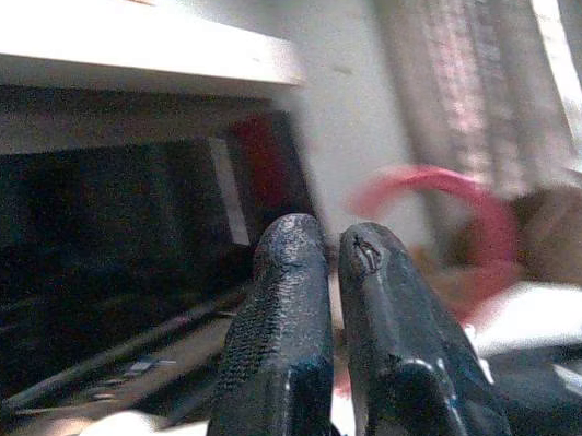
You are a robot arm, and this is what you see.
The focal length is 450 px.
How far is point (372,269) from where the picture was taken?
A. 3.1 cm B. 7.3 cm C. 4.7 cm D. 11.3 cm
B. 7.3 cm
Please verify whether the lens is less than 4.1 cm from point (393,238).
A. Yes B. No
B. No
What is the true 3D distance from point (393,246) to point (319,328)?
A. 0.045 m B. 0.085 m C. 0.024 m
C. 0.024 m
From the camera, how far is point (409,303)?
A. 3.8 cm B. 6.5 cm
B. 6.5 cm
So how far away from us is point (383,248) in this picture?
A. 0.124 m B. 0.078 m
B. 0.078 m
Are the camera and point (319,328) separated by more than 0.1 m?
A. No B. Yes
A. No
